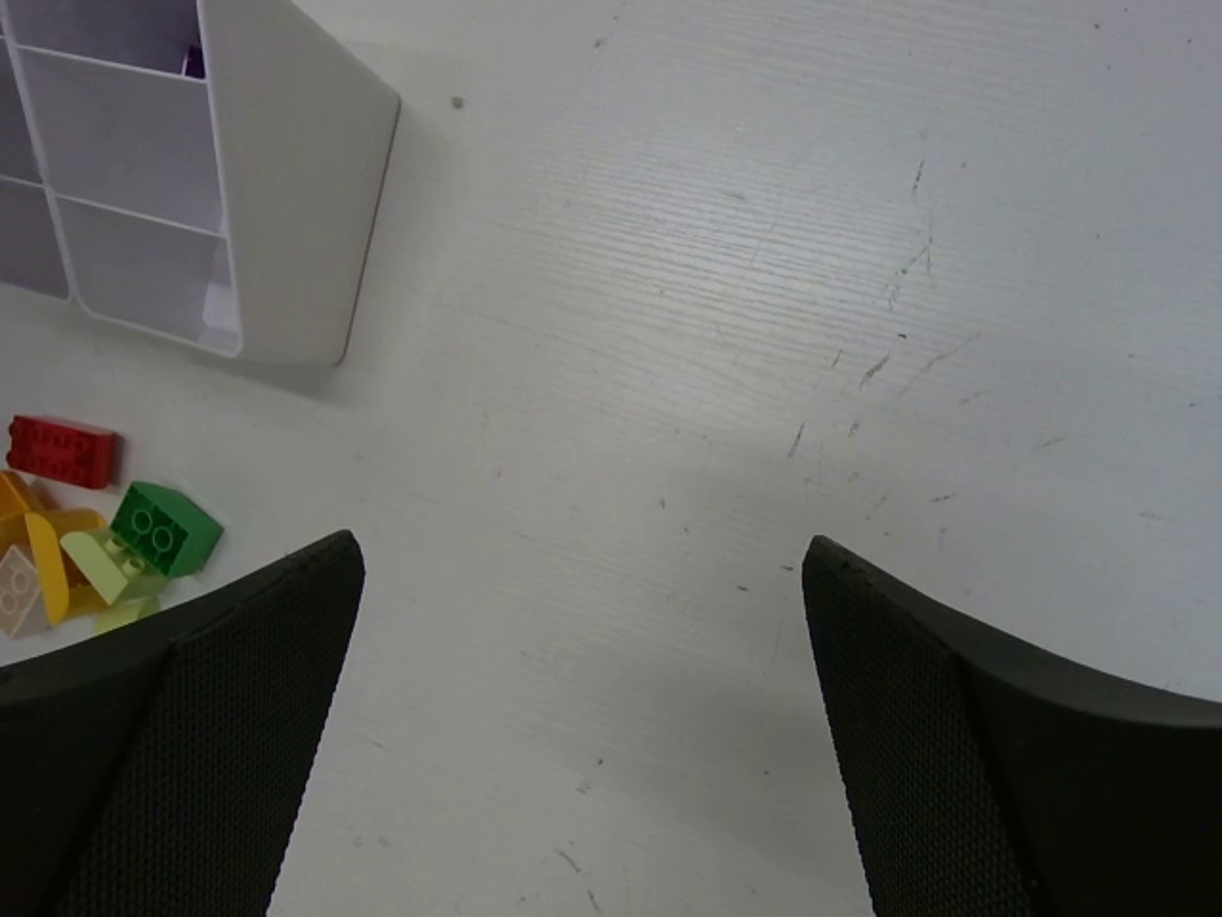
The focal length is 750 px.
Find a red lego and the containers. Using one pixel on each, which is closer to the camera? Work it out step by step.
Red lego: pixel (62, 449), depth ≈ 41.1 cm
Containers: pixel (287, 191), depth ≈ 31.1 cm
Depths: 31.1 < 41.1
Closer to the camera: containers
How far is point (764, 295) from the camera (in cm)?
32.7
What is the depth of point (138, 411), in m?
0.421
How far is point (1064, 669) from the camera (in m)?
0.083
